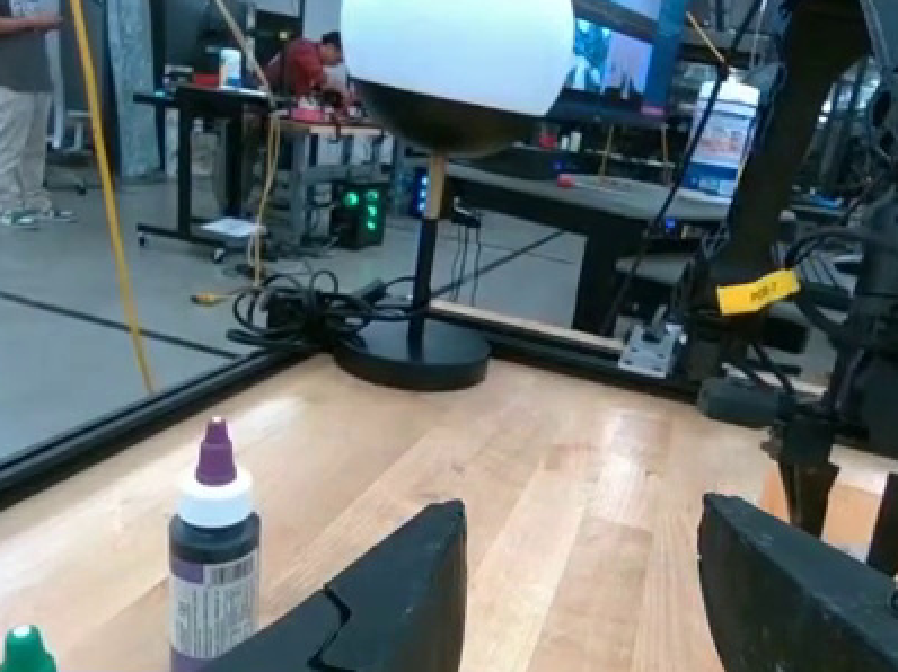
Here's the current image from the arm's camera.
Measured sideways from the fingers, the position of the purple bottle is 12.3 centimeters to the left.
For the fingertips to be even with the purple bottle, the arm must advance 14.5 centimeters.
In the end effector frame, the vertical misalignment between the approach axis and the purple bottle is 9.0 centimeters down.
